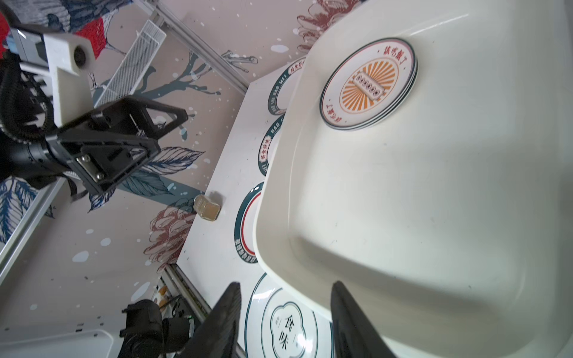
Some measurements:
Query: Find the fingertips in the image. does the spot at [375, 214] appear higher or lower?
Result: higher
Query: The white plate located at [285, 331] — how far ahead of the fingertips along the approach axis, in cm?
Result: 12.3 cm
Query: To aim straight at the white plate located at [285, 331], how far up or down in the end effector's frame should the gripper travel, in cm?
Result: 26.3 cm down
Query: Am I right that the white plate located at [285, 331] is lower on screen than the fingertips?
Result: yes
